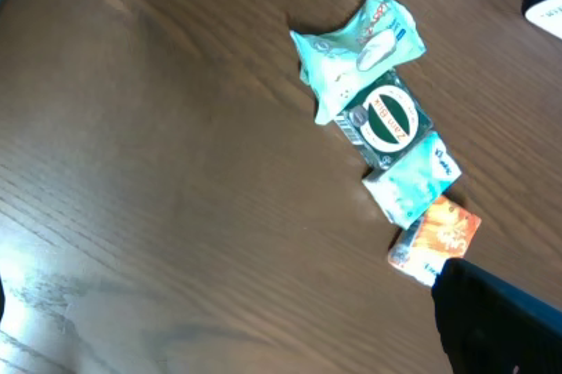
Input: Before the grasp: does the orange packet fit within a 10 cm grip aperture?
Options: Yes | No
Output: Yes
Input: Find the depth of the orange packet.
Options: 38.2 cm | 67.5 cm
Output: 38.2 cm
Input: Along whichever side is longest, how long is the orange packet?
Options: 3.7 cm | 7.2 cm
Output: 7.2 cm
